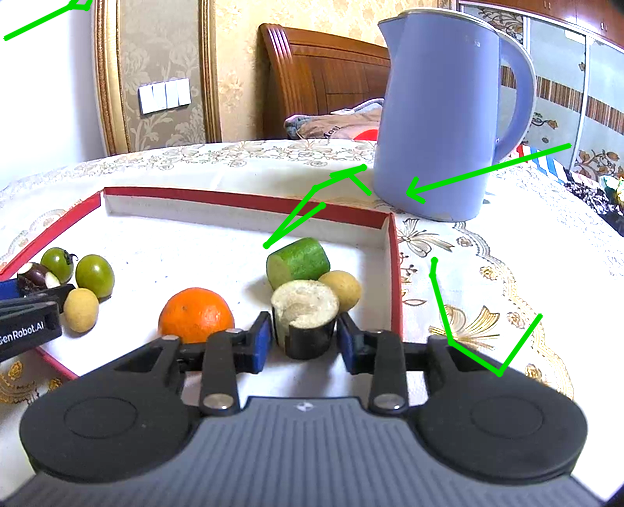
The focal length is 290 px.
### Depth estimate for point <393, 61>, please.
26.6 cm

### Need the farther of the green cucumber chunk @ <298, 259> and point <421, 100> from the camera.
Point <421, 100>

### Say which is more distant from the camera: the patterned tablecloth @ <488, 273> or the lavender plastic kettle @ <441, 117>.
The lavender plastic kettle

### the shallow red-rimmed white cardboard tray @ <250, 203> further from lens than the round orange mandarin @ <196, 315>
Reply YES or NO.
YES

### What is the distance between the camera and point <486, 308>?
18.3 cm

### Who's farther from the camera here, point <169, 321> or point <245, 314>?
Point <245, 314>

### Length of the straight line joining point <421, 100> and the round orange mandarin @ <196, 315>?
27.7 cm

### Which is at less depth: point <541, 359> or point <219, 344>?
Point <219, 344>

